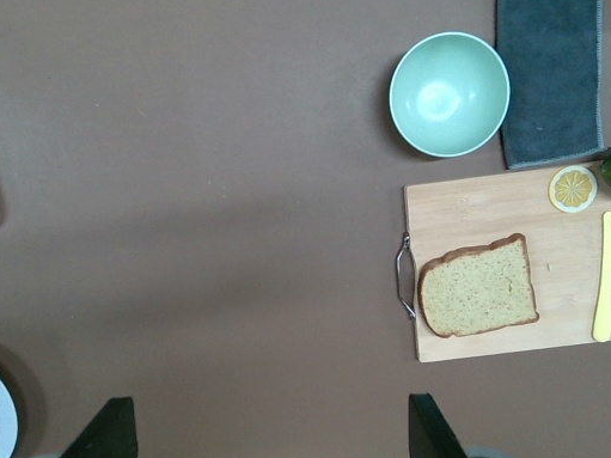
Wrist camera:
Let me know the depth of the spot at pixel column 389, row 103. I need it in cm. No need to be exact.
56 cm.
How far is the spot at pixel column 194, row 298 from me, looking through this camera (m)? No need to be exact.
0.60 m.
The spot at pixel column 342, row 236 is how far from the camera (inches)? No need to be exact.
23 in.
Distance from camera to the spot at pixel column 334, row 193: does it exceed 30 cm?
Yes.
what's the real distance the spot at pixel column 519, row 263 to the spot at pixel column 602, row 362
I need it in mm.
192 mm.
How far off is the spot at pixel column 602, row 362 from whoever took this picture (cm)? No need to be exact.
62 cm.
